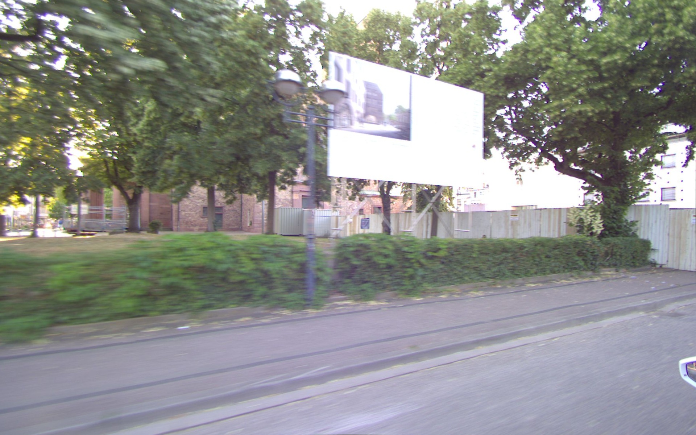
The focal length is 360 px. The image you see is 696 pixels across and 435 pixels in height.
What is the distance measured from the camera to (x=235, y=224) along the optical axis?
51.2 metres

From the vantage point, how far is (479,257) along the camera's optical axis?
8382mm

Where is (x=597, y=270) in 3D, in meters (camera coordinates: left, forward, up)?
(-7.34, 10.60, -1.43)

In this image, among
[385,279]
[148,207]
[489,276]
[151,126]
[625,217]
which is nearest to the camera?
[385,279]

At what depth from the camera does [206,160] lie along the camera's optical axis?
12.6 m

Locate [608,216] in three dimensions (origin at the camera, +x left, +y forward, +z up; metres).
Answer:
(-9.21, 12.75, 0.13)

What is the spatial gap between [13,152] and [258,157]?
68.9 feet

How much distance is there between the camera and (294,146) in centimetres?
1375

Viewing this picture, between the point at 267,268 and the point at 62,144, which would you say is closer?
the point at 267,268

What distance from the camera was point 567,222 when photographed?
44.4ft

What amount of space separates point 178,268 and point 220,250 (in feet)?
1.98

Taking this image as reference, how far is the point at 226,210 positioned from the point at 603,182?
46.3 metres

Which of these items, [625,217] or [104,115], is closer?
[104,115]

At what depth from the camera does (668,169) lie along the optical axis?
4089 cm

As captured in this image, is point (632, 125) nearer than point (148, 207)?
Yes

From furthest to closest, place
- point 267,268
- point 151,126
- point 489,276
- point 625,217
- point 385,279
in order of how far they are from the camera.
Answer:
point 151,126 > point 625,217 > point 489,276 > point 385,279 > point 267,268

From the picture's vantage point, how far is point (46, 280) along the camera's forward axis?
436 centimetres

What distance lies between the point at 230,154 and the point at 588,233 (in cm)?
1313

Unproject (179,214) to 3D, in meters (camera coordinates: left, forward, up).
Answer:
(22.74, 47.46, 0.69)

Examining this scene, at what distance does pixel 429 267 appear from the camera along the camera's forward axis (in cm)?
762

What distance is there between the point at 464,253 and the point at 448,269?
1.85ft

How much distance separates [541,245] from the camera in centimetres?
953

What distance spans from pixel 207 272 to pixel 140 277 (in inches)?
35.1
